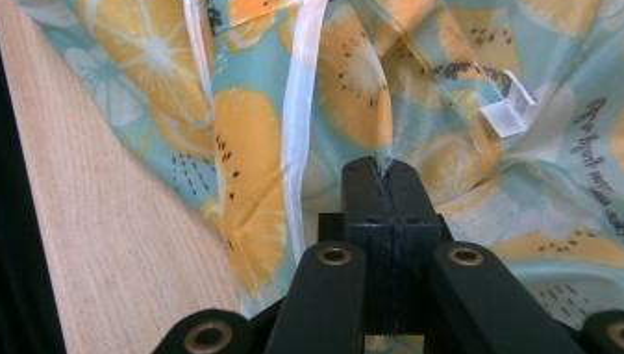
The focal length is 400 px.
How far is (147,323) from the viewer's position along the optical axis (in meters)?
0.119

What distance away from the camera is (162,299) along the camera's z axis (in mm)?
121

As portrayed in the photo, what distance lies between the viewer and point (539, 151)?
0.127 meters

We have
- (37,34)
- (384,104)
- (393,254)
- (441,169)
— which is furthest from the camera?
(37,34)

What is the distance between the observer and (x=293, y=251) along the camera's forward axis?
0.295ft

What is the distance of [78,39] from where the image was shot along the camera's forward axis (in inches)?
6.09

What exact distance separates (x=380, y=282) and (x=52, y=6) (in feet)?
0.540

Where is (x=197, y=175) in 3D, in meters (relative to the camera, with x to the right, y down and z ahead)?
(-0.036, -0.001, 0.131)

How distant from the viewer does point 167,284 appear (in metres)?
0.123

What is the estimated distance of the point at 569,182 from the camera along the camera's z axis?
4.79 inches

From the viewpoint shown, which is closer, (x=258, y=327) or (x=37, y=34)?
(x=258, y=327)

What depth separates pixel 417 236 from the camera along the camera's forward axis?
77 mm

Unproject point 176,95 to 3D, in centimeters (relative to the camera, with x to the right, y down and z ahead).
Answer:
(-4.4, -2.7, 13.4)

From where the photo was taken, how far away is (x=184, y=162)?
0.436 ft

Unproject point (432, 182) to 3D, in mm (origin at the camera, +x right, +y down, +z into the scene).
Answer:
(39, 2, 129)

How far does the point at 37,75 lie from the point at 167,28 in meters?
0.056

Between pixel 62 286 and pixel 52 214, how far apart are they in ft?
0.078

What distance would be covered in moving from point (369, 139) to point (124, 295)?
0.085 metres

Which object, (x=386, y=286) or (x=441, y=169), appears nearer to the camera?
(x=386, y=286)

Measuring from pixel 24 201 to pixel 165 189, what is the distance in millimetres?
107

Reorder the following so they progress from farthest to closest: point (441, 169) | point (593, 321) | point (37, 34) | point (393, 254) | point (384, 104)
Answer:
1. point (37, 34)
2. point (441, 169)
3. point (384, 104)
4. point (393, 254)
5. point (593, 321)

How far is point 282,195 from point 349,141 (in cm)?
3.0

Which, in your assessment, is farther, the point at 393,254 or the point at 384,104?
the point at 384,104
